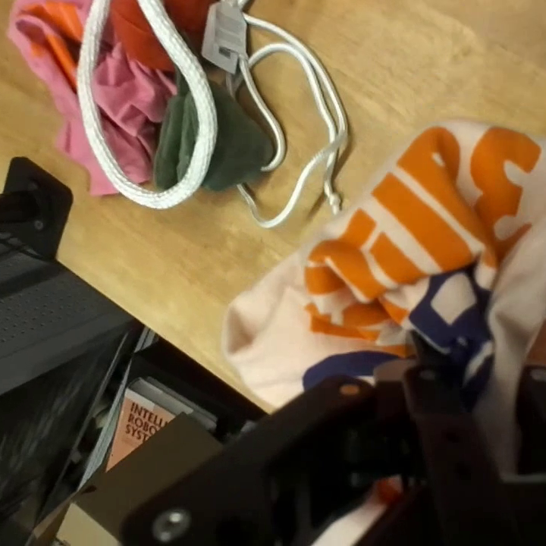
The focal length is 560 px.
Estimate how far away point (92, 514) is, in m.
0.778
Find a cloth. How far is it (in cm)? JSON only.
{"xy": [132, 88], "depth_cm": 44.6}
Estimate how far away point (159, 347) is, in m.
1.114
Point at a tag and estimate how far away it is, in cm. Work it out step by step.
Pixel: (223, 44)
Endpoints: (205, 32), (246, 40)
Apparent size = √((246 − 205)² + (40 − 32)²) = 42 px
True size ≈ 3.2 cm
Distance from the camera = focal length × true size / apparent size = 560 × 3.2 / 42 = 42.7 cm
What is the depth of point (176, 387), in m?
1.075
